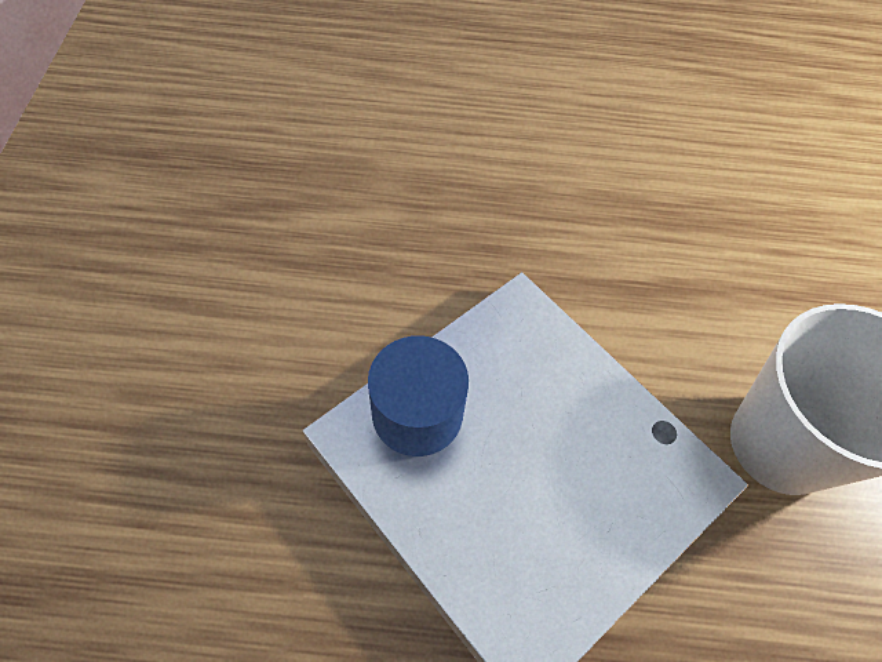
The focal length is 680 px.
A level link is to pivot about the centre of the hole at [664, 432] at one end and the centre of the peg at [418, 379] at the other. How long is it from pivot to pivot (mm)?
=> 142 mm
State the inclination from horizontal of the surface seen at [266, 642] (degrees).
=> 0 deg
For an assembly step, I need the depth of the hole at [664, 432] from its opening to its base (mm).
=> 13 mm
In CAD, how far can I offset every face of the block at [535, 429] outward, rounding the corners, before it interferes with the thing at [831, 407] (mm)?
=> 16 mm
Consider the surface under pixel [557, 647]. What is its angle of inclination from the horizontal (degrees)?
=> 0 deg
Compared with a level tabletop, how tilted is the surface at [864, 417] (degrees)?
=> 81 deg
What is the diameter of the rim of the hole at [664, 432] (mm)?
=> 15 mm
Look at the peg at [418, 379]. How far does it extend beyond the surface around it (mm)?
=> 44 mm
